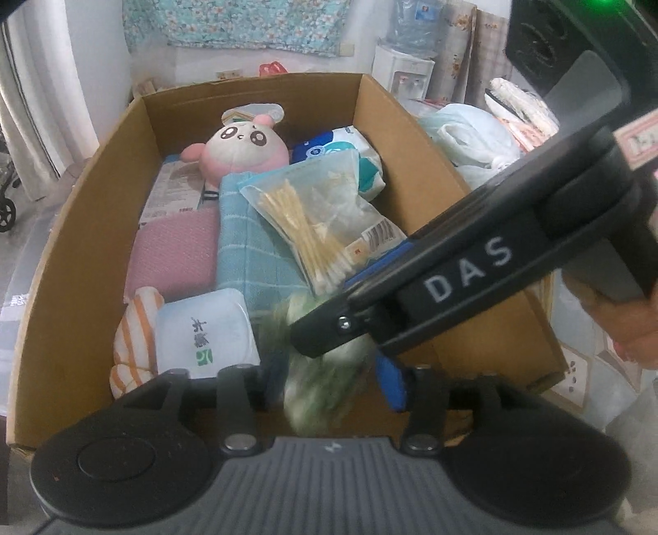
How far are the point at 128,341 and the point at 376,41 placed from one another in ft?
6.234

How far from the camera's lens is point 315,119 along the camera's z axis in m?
0.374

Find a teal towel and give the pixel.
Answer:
(246, 255)

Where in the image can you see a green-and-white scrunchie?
(320,382)

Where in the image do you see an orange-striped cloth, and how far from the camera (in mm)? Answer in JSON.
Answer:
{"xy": [131, 341], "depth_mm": 174}

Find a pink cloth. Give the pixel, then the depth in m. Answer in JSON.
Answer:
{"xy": [172, 251], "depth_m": 0.251}

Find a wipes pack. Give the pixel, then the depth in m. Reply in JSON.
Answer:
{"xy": [205, 333], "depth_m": 0.173}

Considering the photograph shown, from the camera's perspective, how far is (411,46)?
51.04 inches

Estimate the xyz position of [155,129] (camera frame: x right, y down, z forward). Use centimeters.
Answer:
(-23.3, -19.2, 32.5)

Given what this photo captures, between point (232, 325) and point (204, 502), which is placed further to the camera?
point (232, 325)

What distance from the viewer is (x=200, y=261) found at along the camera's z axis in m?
0.245

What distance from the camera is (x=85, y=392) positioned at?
0.456 feet

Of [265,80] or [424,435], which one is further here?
[265,80]

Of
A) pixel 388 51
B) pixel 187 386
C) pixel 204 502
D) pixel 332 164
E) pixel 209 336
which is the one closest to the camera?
pixel 204 502

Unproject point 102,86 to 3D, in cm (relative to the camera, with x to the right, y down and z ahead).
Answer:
(-113.5, -93.3, 98.1)

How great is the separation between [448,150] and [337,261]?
0.591 feet

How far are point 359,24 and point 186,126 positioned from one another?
5.300ft

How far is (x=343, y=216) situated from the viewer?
25.6 centimetres

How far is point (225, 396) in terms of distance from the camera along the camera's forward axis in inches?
3.13

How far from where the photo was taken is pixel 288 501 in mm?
43

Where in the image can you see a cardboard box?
[82,247]

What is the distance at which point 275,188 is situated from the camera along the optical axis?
26.2cm

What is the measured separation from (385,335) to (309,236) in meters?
0.173
